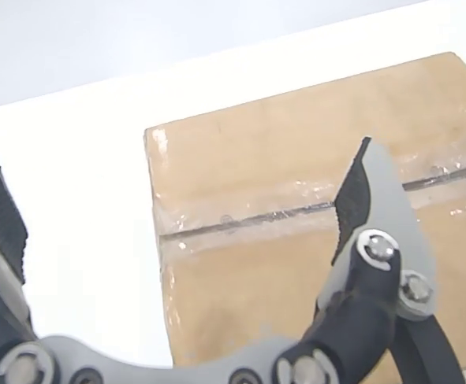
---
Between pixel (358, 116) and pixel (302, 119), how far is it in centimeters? about 4.8 cm
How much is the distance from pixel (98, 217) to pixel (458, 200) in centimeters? about 40.3 cm
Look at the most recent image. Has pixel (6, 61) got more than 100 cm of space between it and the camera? yes
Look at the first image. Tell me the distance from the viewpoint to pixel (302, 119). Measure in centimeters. about 35.5 cm
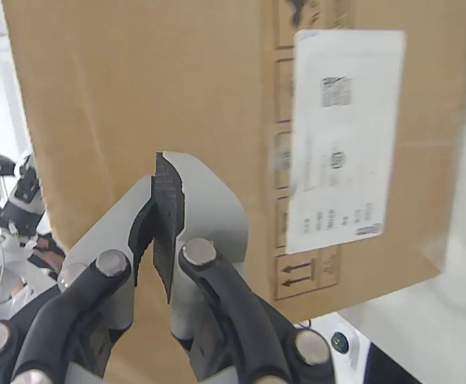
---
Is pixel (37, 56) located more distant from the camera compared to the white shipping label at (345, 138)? no
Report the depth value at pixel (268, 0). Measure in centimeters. about 16.2 cm
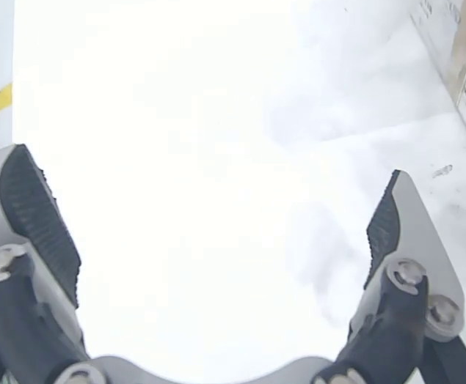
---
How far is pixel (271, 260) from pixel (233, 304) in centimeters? about 4.7 cm
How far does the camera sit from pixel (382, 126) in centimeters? about 24.0 cm
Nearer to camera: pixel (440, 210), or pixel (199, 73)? pixel (440, 210)
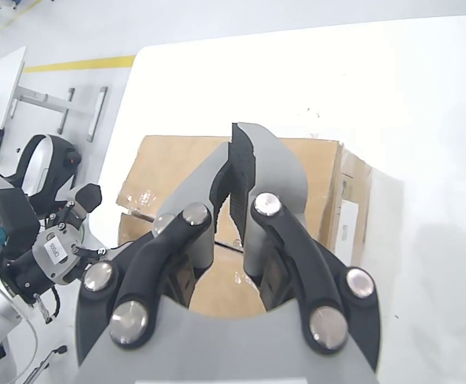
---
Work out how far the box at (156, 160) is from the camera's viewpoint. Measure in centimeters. about 39.0 cm
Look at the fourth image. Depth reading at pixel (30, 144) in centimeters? about 202.7 cm
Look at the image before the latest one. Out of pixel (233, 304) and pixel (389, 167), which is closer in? pixel (389, 167)
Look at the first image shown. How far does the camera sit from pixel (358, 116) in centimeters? about 35.2 cm
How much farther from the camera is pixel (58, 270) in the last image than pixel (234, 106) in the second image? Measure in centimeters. 17.5 cm
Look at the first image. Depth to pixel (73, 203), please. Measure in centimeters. about 51.9 cm
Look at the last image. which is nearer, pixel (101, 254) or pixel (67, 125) pixel (101, 254)
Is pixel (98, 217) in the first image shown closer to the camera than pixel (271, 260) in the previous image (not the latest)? no
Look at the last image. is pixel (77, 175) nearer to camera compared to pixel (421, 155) no
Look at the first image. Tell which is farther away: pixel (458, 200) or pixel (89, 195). pixel (89, 195)
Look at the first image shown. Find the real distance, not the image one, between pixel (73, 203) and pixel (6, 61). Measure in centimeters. about 145.8 cm
